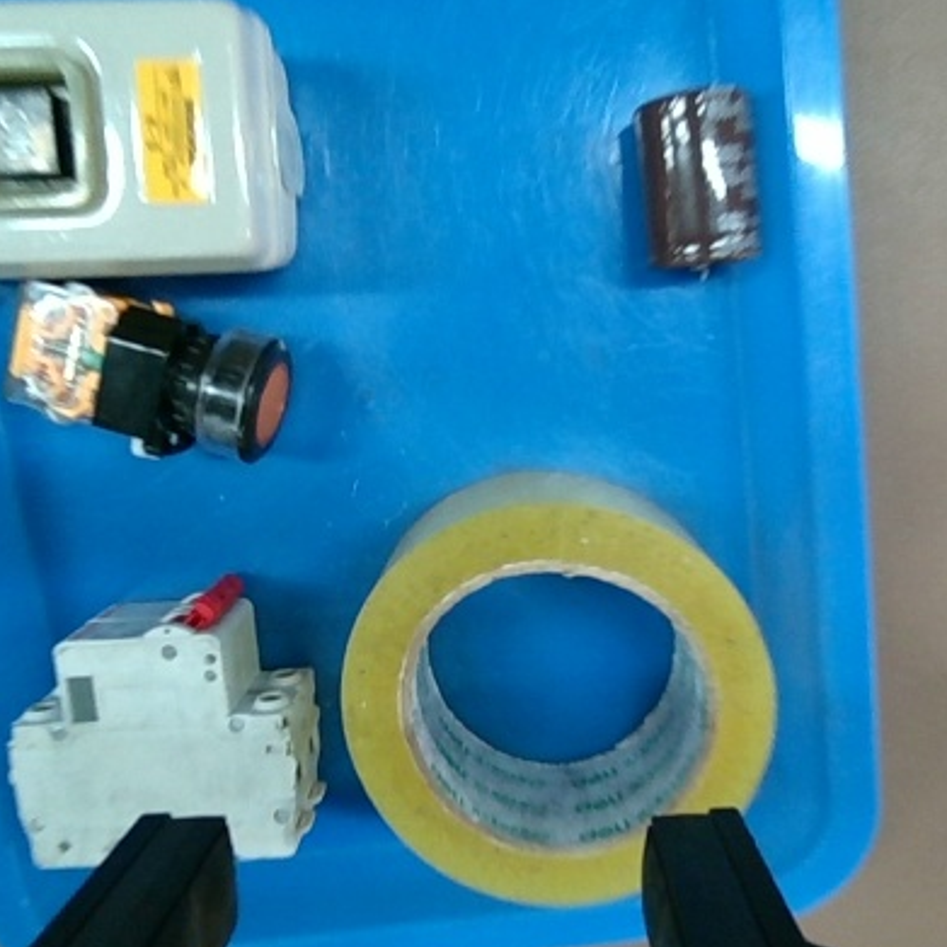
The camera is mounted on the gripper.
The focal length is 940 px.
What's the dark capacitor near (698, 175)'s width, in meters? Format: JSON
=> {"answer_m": 0.028}
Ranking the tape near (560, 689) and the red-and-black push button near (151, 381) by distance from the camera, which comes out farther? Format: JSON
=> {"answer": "tape"}
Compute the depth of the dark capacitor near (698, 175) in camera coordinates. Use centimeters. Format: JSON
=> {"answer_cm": 23.6}
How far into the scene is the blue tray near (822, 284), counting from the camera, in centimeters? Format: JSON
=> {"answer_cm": 23.9}
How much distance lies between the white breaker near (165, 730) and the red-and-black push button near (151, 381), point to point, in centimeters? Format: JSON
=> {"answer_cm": 9.4}
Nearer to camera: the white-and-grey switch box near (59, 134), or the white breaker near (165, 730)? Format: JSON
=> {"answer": "white-and-grey switch box"}
